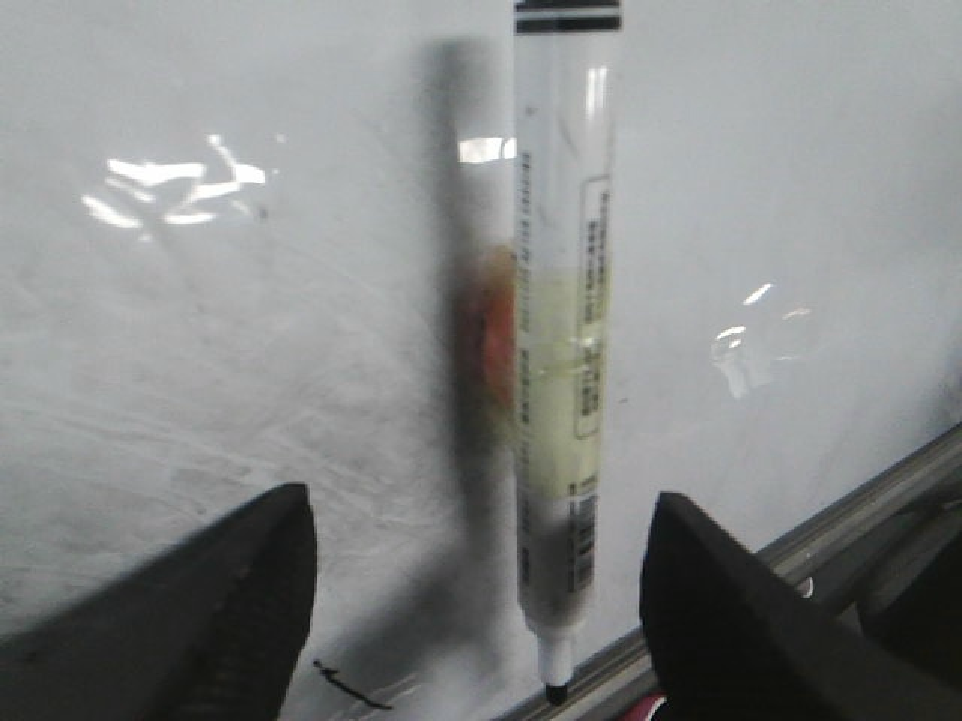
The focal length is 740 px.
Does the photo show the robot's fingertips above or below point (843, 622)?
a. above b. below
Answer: a
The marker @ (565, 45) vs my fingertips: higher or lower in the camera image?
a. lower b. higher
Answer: b
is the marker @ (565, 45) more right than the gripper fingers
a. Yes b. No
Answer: a
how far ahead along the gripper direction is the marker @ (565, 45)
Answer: 1.3 centimeters
